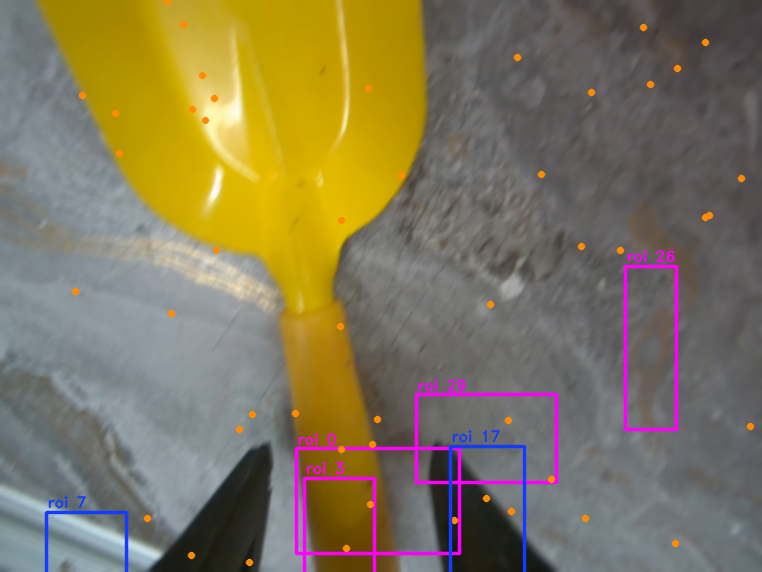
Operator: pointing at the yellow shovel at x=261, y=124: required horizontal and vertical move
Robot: 2 centimetres left, 9 centimetres up
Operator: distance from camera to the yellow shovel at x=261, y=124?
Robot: About 7 centimetres
